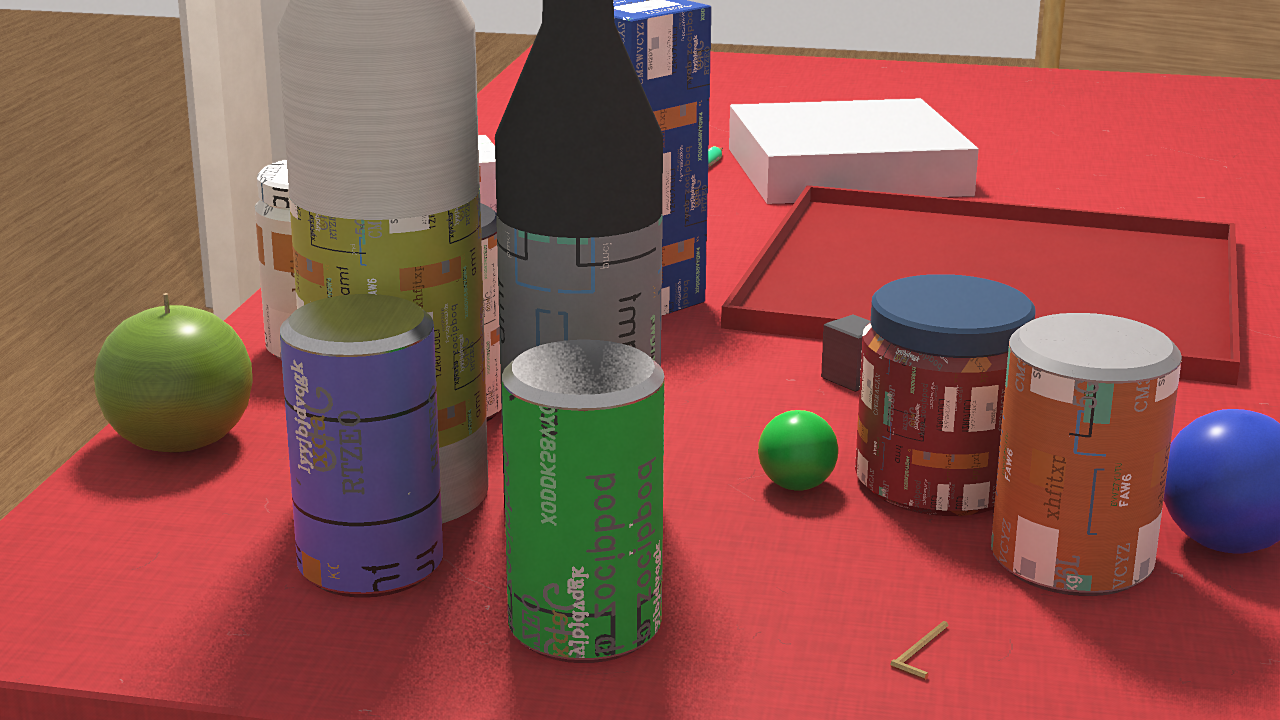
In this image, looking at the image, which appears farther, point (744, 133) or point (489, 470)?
point (744, 133)

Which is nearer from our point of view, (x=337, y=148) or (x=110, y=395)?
(x=337, y=148)

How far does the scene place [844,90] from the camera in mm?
1659

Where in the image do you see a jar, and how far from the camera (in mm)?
[936,391], 855 mm

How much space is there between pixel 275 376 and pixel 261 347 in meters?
0.047

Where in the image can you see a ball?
(798, 450)

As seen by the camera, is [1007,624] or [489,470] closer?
[1007,624]

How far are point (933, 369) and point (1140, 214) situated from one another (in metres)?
0.537

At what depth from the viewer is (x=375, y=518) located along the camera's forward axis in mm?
790

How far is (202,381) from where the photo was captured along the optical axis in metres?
0.910

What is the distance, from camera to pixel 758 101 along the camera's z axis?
1.621m

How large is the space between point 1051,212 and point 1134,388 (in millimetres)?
539

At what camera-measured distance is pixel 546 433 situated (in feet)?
2.357

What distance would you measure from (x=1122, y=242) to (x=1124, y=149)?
0.826 feet

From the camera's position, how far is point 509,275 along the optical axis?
826 millimetres

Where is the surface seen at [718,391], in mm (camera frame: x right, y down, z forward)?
(44, 18, 1023)

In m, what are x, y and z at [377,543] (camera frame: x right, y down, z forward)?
(-0.114, 0.080, 0.795)

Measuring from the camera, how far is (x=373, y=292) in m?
0.821

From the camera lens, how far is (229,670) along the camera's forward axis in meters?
0.753
